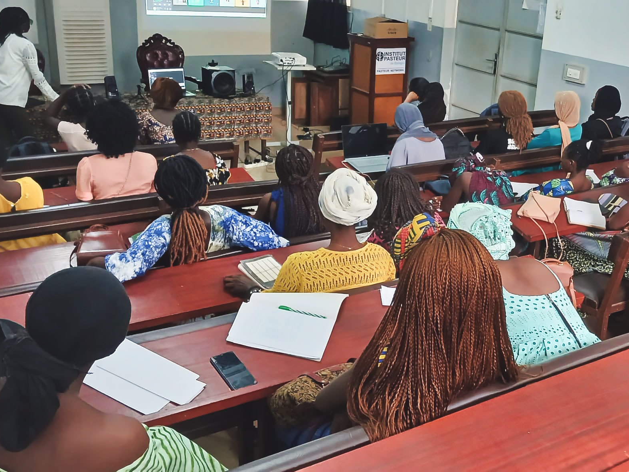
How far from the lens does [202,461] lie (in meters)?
1.36

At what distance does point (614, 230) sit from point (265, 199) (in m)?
1.62

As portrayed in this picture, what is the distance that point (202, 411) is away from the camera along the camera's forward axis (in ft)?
5.33

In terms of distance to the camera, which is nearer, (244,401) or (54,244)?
(244,401)

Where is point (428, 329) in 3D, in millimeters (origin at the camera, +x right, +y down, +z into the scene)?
(222, 183, 1292)

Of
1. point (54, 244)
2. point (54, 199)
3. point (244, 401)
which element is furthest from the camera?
point (54, 199)

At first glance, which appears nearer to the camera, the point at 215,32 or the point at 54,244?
the point at 54,244

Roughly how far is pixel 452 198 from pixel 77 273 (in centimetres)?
267

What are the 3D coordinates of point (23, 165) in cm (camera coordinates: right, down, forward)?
(-160, -39, 366)

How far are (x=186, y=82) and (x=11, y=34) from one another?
9.66 ft

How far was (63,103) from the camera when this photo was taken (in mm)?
4493

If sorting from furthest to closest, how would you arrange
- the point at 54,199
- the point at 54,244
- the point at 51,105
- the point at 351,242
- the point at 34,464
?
the point at 51,105 > the point at 54,199 > the point at 54,244 > the point at 351,242 > the point at 34,464

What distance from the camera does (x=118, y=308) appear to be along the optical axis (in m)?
1.10

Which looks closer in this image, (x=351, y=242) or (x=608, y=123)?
(x=351, y=242)

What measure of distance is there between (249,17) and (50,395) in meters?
7.21

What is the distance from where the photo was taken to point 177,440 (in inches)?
52.6

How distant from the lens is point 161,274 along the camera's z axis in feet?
7.70

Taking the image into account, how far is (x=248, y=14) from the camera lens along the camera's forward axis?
766cm

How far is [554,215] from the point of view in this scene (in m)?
3.00

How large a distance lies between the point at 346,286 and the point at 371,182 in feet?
3.46

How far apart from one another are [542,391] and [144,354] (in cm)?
102

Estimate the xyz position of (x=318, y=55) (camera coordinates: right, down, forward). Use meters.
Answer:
(0.06, -2.36, 8.67)

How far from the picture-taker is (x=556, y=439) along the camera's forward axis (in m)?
1.23
